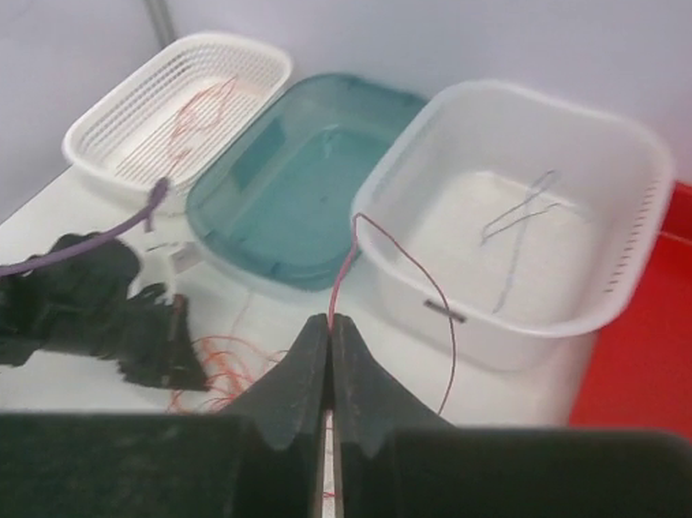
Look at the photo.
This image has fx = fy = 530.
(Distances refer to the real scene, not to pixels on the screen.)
Report the point-to-point distance between the spot at (534,14) and the spot at (183,30). Answer in a sentence. -> They're about 636 millimeters apart.
What's the range from the camera to the spot at (672,206)? Answer in a sentence. -> It's roughly 690 millimeters from the lens.
Depth of the spot at (73,325) from the viewer? Tell me briefly. -> Somewhere near 464 millimeters.
depth of the spot at (359,281)
Tell me briefly. -> Close to 698 millimeters.
Looking at this photo, what's the depth of the spot at (624,128)? Tell me briefly. -> About 647 millimeters.
Tell me the distance between the spot at (359,281) and the spot at (672,206). Tell me briefly. -> Estimated: 412 millimeters.
